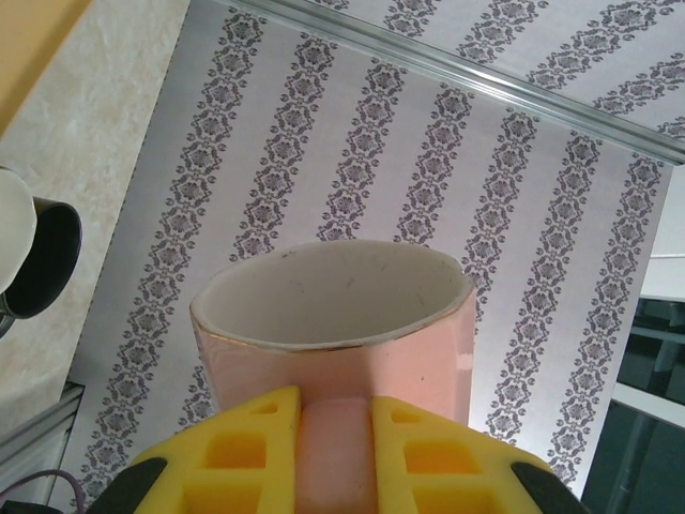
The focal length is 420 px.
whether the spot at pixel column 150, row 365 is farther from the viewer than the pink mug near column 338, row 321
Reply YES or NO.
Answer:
YES
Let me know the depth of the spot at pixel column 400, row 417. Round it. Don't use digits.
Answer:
eight centimetres
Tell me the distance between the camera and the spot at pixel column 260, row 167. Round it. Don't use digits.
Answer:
seventy-four centimetres
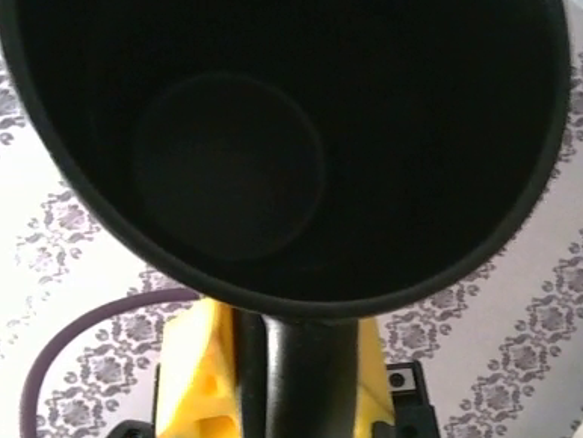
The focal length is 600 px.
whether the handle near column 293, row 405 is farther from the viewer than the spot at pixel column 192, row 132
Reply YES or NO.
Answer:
NO
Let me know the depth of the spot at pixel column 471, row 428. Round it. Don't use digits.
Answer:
seventy centimetres
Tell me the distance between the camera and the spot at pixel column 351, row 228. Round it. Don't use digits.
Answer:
fourteen centimetres
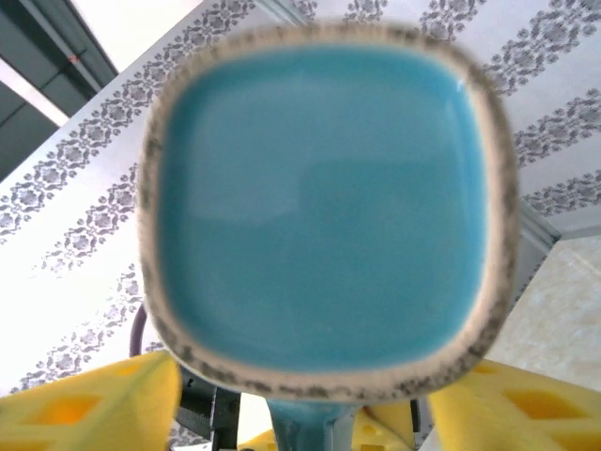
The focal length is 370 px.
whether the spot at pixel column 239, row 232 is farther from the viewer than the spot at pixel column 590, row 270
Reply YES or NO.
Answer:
NO
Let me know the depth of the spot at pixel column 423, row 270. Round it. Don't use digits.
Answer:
seven centimetres
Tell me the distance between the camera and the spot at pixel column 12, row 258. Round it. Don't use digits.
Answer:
seventy centimetres
